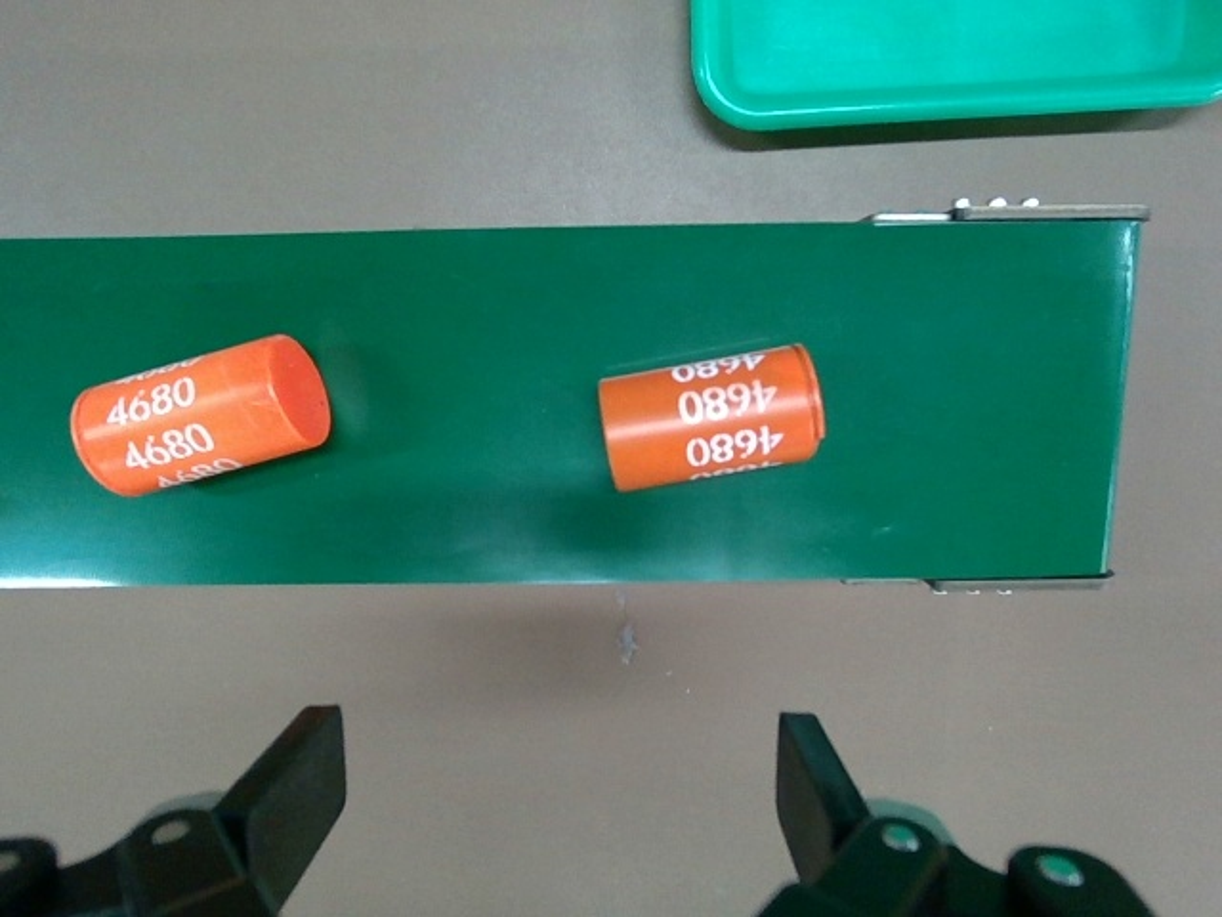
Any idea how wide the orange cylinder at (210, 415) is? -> 45 mm wide.
